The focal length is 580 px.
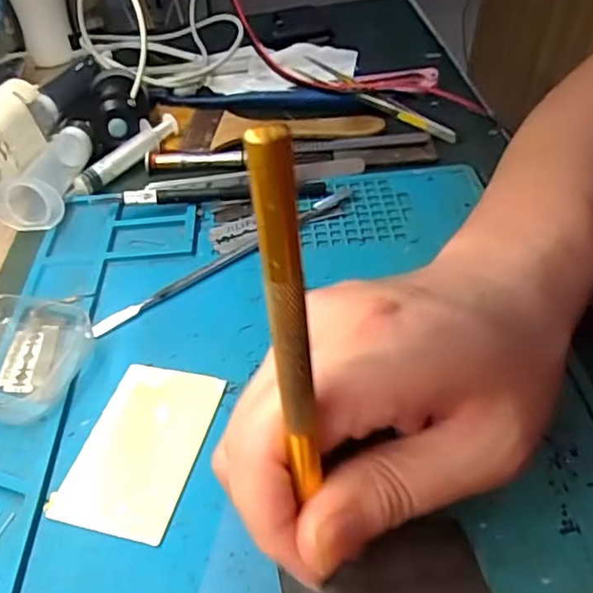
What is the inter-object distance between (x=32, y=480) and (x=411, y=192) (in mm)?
256

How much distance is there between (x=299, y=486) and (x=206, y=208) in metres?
0.23

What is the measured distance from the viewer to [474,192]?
34.9cm

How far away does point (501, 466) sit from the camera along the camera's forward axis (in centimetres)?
15.8

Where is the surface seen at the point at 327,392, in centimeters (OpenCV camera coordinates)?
(0.7, 2.4, 14.2)

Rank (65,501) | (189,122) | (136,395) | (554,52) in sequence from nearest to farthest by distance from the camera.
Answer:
(65,501) < (136,395) < (189,122) < (554,52)

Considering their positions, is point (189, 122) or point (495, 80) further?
point (495, 80)

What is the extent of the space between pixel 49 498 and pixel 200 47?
43.9 cm

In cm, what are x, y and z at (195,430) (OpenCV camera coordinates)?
(-4.0, 5.3, 22.2)

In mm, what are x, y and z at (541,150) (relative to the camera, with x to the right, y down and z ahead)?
(99, -57, 277)

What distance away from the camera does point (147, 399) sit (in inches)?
9.20

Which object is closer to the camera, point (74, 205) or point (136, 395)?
point (136, 395)

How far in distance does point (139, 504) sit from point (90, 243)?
6.96 inches

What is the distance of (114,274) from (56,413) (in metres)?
0.10

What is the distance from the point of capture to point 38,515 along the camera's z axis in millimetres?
190

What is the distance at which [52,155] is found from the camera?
1.277 ft

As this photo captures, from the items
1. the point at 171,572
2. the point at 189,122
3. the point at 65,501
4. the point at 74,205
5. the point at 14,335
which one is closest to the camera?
the point at 171,572

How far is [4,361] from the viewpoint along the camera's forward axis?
0.813 ft

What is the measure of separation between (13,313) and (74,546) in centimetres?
13.1

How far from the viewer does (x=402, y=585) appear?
17.9 centimetres

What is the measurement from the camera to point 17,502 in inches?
7.58

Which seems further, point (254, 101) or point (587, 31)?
point (587, 31)

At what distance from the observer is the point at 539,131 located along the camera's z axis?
0.29 m
